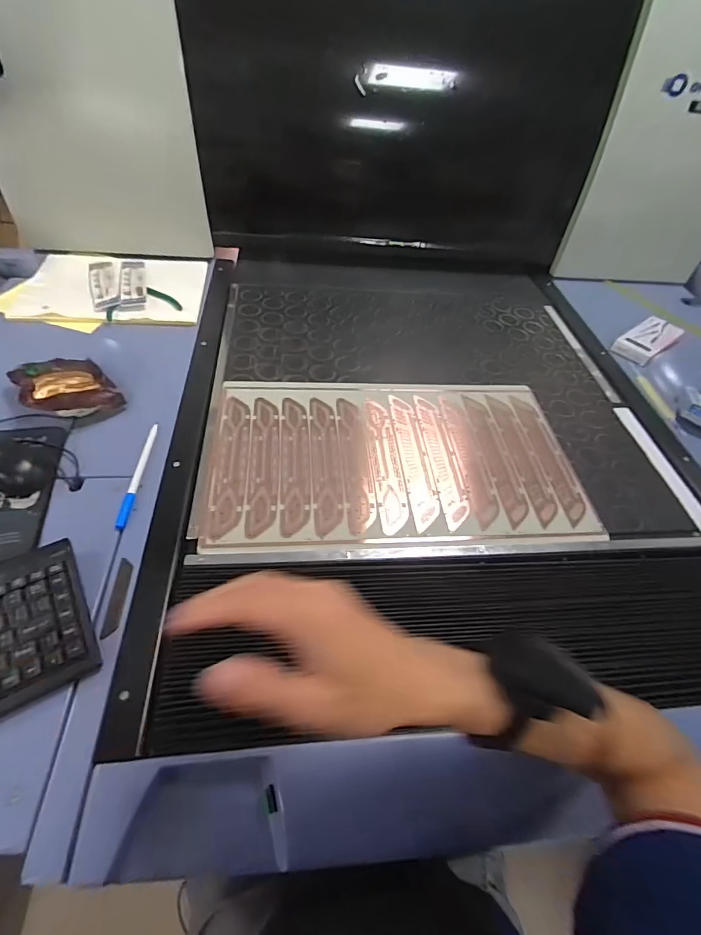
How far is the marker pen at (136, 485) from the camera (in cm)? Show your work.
Edges: (157, 424), (117, 532)
True span across the line of sight ≈ 14.8 cm
Apparent span = √((157 − 117)² + (532 − 424)²) = 115 px
Focal length ≈ 430 px
Distance from the camera = focal length × true span / apparent span = 430 × 14.8 / 115 = 55.3 cm
